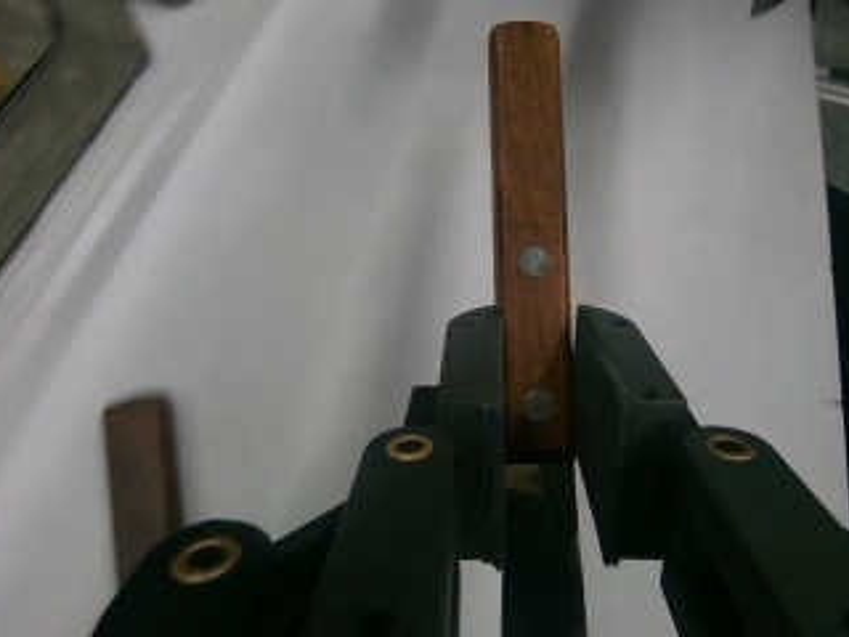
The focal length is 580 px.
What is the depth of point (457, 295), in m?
0.185
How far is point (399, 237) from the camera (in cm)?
19.2
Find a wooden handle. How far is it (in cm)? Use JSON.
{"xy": [526, 102], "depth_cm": 10.7}
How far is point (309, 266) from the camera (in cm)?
18.4
